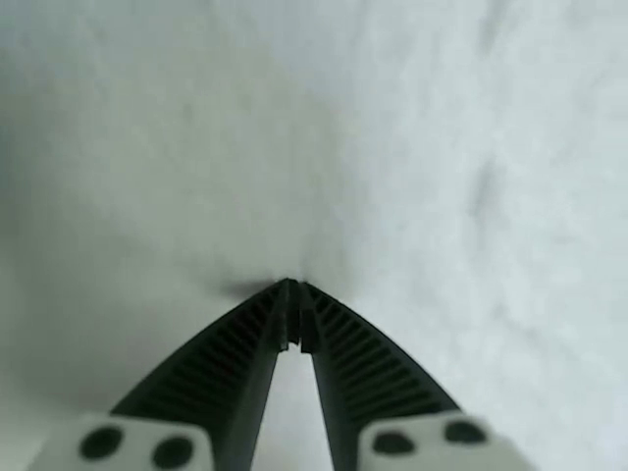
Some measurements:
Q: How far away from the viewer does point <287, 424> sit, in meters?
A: Close to 0.161 m.
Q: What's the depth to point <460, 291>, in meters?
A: Approximately 0.156 m.
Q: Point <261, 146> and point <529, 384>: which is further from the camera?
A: Point <529, 384>, by depth.
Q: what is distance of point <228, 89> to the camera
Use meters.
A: Looks like 0.134 m.
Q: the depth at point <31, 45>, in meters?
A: Estimated at 0.127 m.
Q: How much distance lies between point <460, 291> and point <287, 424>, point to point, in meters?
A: Roughly 0.078 m.
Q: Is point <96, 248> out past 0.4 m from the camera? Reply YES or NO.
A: NO.
